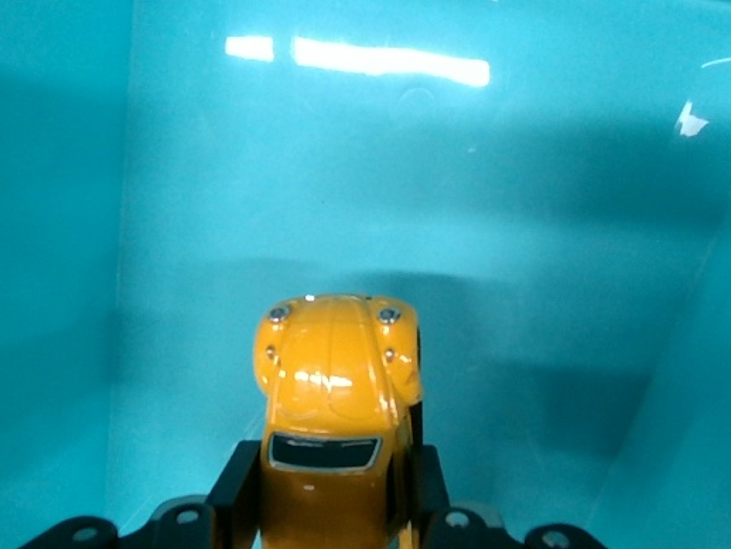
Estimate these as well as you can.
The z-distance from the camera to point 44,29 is 170 millimeters.
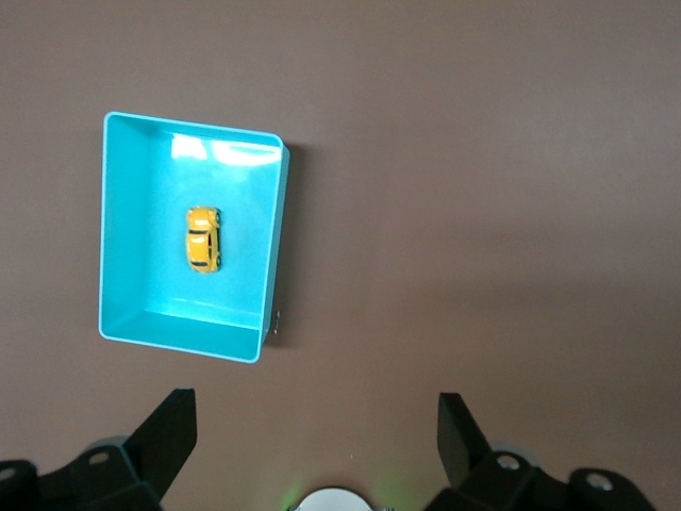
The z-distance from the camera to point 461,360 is 683 millimeters.
